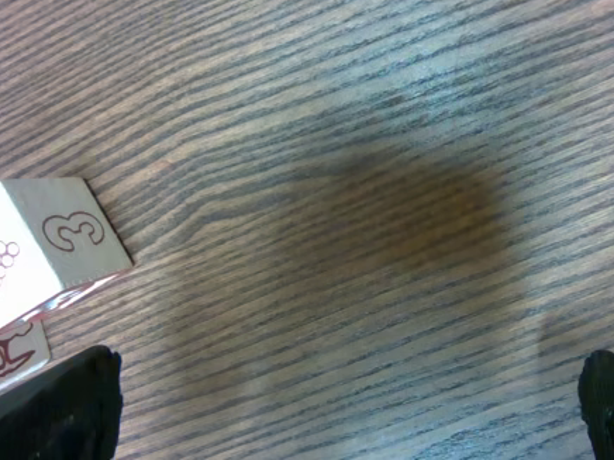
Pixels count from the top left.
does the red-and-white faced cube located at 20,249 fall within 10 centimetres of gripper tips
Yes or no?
Yes

